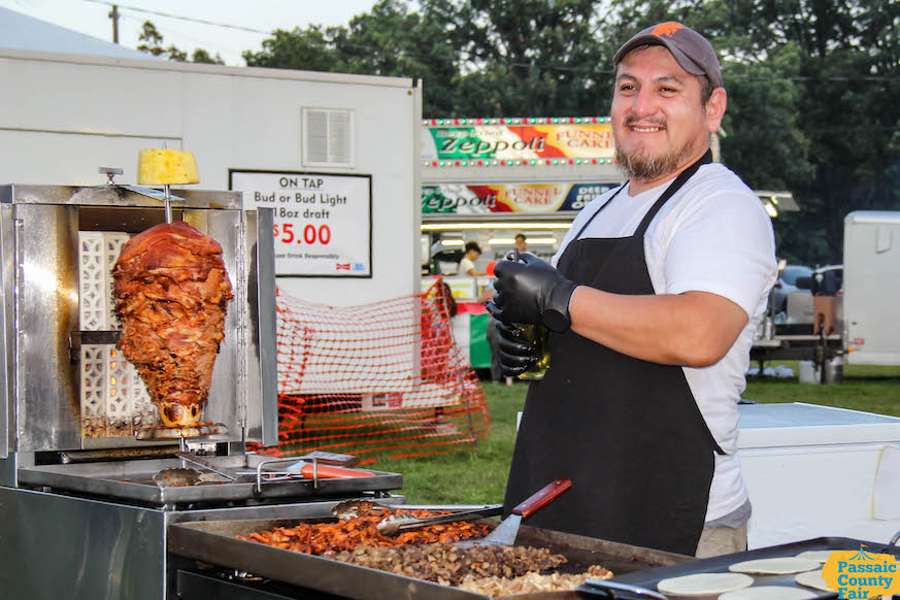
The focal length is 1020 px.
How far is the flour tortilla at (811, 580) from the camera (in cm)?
170.4
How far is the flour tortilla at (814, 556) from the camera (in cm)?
185.9
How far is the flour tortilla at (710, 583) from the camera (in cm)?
166.9
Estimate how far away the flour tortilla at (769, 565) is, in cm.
178.8
